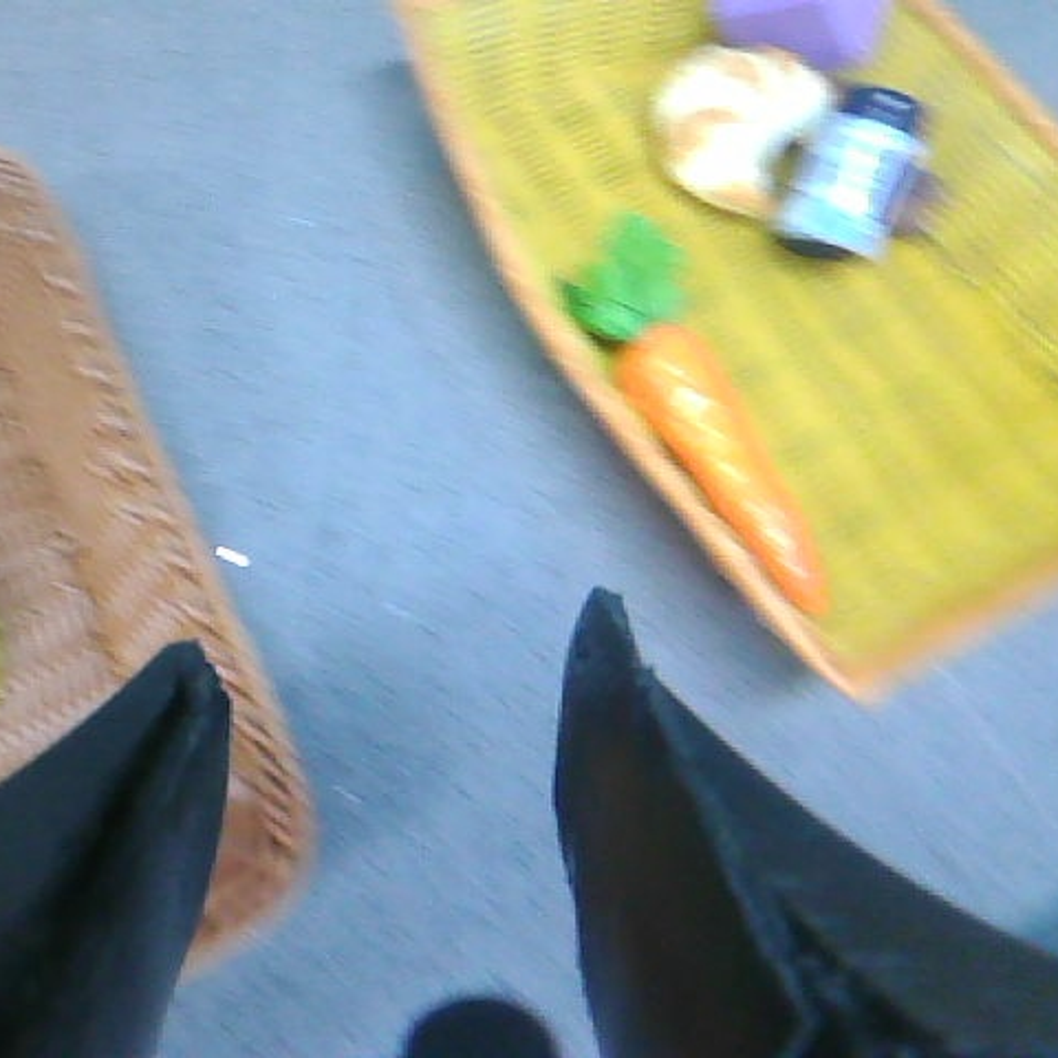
- width (the small bottle): 0.055 m
- the carrot located at (671,375) distance from the small bottle located at (862,164): 0.152 m
- depth at the carrot: 0.470 m
- depth of the small bottle: 0.516 m
